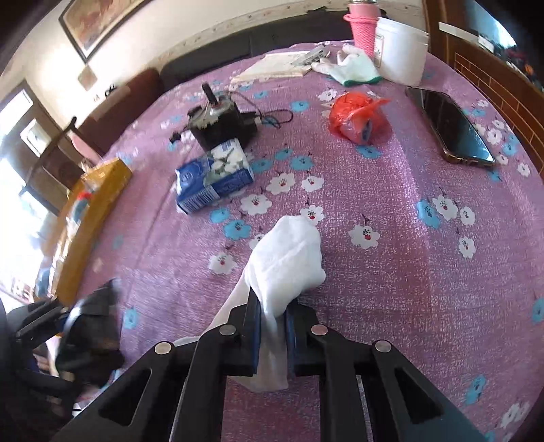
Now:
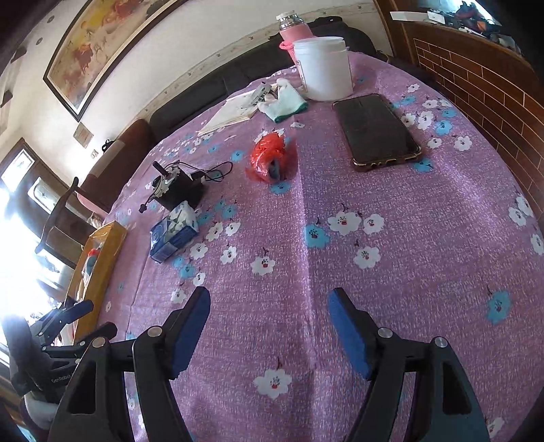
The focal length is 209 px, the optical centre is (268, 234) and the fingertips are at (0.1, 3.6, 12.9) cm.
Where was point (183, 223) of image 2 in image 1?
[238, 164]
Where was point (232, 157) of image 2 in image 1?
[292, 106]
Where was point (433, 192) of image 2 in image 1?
[504, 202]
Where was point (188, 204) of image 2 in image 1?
[239, 144]
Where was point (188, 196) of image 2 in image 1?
[237, 135]
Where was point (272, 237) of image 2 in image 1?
[371, 204]
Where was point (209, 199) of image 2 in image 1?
[263, 145]
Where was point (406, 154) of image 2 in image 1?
[485, 161]
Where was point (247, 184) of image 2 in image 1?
[321, 138]
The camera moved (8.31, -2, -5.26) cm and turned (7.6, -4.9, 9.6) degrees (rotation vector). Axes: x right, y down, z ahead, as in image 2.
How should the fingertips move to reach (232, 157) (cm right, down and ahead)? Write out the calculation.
Same point in image 1: (292, 106)
Lens distortion: large, but it mostly cancels out here
Without the rotation = (292, 106) rotated by (-7.6, 4.9, -9.6) degrees = (290, 137)
Shift in x = 290 - 232 = 58 px
Pixels from centre = 290 - 268 = 22 px
Depth = (focal length * move right - pixels from centre * move ahead) / shift = (209 * 8.31 - 22 * (-5.26)) / 58 = (1736.79 - (-115.72)) / 58 = 1852.51 / 58 = 31.9 cm
Right of the camera: about -6.0 cm
Down from the camera: about -12.6 cm
Offset = (right, down, depth) - fingertips = (-6.0, -12.6, 31.9) - (0.1, 3.6, 12.9) = (-6.1, -16.2, 19.0) cm
Between the fingers? no
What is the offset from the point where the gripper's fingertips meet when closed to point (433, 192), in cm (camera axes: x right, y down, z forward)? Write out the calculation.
Same point in image 1: (504, 202)
Lens distortion: too large to triangulate
Depth: about 13.5 cm
Right of the camera: about 14.1 cm
Down from the camera: about -3.6 cm
Offset = (right, down, depth) - fingertips = (14.1, -3.6, 13.5) - (0.1, 3.6, 12.9) = (14.0, -7.2, 0.6) cm
Between the fingers? no
